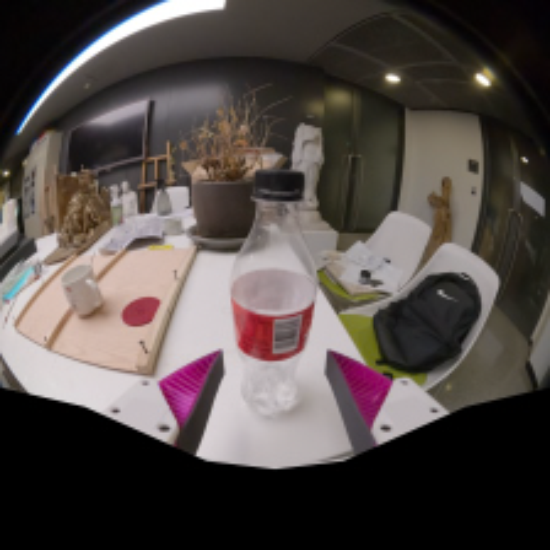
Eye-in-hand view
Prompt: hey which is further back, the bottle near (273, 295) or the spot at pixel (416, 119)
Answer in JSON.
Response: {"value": "spot at pixel (416, 119)"}

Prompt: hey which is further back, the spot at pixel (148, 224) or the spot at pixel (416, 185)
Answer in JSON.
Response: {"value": "spot at pixel (416, 185)"}

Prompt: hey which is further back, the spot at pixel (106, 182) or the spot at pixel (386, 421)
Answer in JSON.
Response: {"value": "spot at pixel (106, 182)"}

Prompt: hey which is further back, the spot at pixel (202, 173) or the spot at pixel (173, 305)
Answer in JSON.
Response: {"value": "spot at pixel (202, 173)"}

